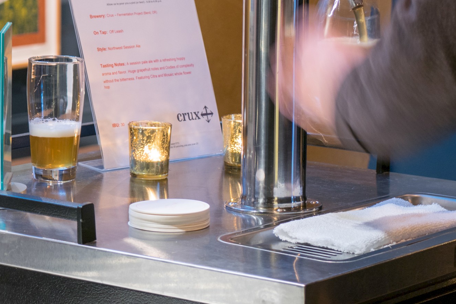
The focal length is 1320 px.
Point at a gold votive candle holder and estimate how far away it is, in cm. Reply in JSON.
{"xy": [149, 149], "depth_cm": 161.0}
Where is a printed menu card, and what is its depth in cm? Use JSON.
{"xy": [143, 48], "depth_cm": 172.6}
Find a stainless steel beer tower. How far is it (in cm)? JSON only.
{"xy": [272, 46], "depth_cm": 146.0}
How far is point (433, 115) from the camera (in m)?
1.186
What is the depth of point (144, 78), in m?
1.716
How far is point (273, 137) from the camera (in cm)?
146.2
